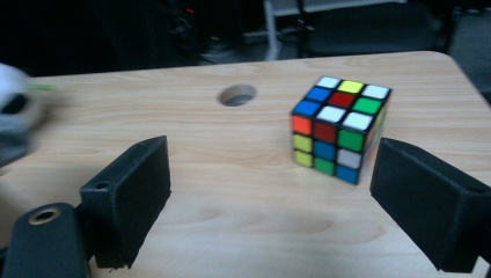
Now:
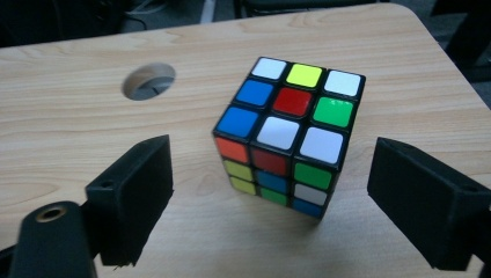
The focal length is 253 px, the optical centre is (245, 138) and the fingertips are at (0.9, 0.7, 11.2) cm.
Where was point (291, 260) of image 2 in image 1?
[330, 207]
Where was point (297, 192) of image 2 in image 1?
[340, 159]
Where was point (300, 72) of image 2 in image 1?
[348, 85]
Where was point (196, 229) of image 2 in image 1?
[265, 183]
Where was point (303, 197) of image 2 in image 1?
[345, 162]
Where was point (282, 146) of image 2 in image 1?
[333, 120]
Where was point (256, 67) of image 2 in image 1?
[319, 81]
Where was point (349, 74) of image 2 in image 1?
[381, 87]
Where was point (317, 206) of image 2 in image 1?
[354, 170]
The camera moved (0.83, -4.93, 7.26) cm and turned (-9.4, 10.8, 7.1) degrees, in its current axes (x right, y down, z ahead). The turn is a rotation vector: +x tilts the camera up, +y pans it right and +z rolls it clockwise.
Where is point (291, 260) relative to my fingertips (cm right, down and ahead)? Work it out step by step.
Same point in image 1: (330, 207)
Lens distortion: small
With the camera's turn undone = (330, 207) rotated by (9.4, -10.8, -7.1) degrees = (283, 155)
Disparity in y = 155 - 260 = -105 px
Pixels from centre = 155 - 138 = 17 px
Depth = (focal length * move down - pixels from centre * move ahead) / disparity = (253 * (-4.93) - 17 * 7.26) / (-105) = (-1247.29 - 123.42) / (-105) = -1370.71 / (-105) = 13.1 cm
Right of the camera = (x - centre x) * depth / focal length = (291 - 245) * 13.1 / 253 = 2.4 cm
Down from the camera = (y - centre y) * depth / focal length = (260 - 138) * 13.1 / 253 = 6.3 cm
From the fingertips = (right, down, depth) - fingertips = (2.4, 6.3, 13.1) - (0.9, 0.7, 11.2) = (1.5, 5.6, 1.9) cm
Is that point where the fingertips would close? no
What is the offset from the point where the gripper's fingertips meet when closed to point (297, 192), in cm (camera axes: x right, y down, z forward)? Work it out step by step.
Same point in image 1: (340, 159)
Lens distortion: small
With the camera's turn undone = (340, 159) rotated by (9.4, -10.8, -7.1) degrees = (288, 109)
Disparity in y = 109 - 192 = -83 px
Pixels from centre = 109 - 138 = -29 px
Depth = (focal length * move down - pixels from centre * move ahead) / disparity = (253 * (-4.93) - (-29) * 7.26) / (-83) = (-1247.29 - (-210.54)) / (-83) = -1036.75 / (-83) = 12.5 cm
Right of the camera = (x - centre x) * depth / focal length = (297 - 245) * 12.5 / 253 = 2.6 cm
Down from the camera = (y - centre y) * depth / focal length = (192 - 138) * 12.5 / 253 = 2.7 cm
From the fingertips = (right, down, depth) - fingertips = (2.6, 2.7, 12.5) - (0.9, 0.7, 11.2) = (1.7, 2.0, 1.3) cm
Is that point where the fingertips would close? no
